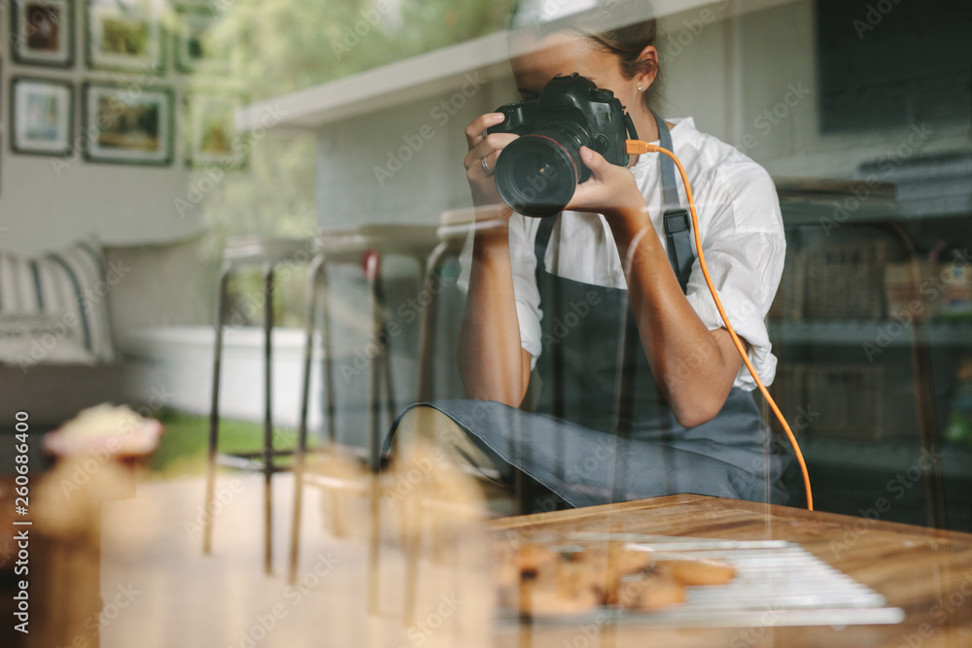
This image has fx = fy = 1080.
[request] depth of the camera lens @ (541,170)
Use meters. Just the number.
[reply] 1.169
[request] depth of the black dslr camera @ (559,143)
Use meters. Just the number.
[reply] 1.148
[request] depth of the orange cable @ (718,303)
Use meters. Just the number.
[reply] 1.230
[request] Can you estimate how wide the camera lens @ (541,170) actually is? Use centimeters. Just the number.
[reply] 8.9
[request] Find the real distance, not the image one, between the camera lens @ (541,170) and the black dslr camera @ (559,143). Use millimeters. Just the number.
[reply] 38
